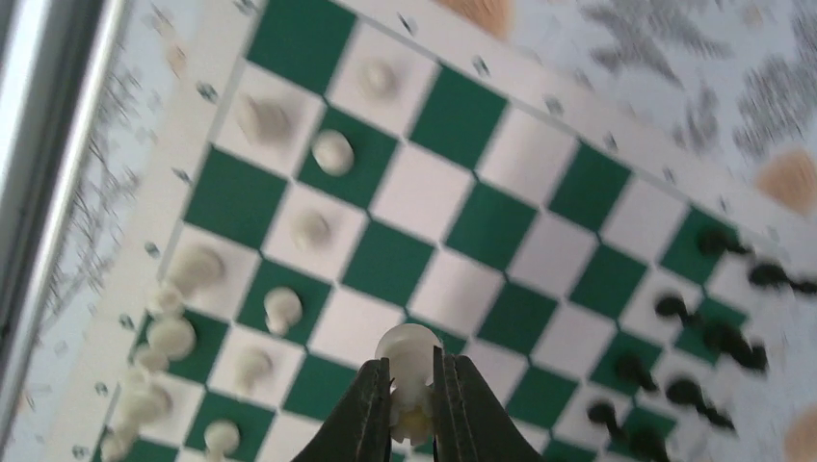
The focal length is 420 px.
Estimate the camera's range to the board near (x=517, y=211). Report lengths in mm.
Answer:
198 mm.
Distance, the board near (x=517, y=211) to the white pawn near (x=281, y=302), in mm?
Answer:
119 mm.
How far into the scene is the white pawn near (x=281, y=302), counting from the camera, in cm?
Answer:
19.1 cm.
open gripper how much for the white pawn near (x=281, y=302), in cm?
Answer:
1.6 cm.
